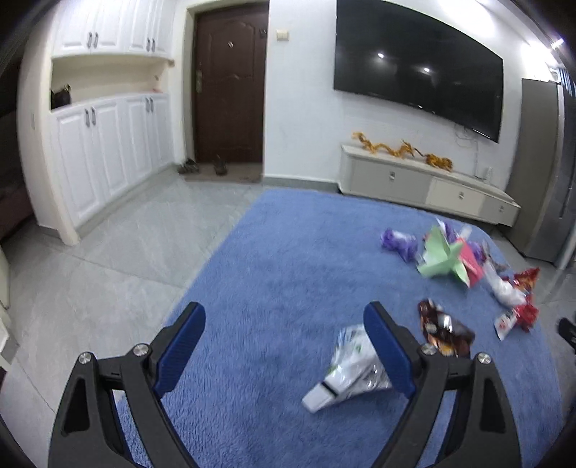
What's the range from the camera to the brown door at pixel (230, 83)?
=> 5.9 feet
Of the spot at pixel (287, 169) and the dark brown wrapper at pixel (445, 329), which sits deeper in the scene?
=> The spot at pixel (287, 169)
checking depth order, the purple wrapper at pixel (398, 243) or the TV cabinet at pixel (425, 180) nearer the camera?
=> The purple wrapper
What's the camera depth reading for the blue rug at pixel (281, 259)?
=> 1.0 feet
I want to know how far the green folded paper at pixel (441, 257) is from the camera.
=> 0.9 feet
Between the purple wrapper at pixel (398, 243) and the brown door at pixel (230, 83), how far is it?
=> 7.6 feet
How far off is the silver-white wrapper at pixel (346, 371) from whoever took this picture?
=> 0.5 feet
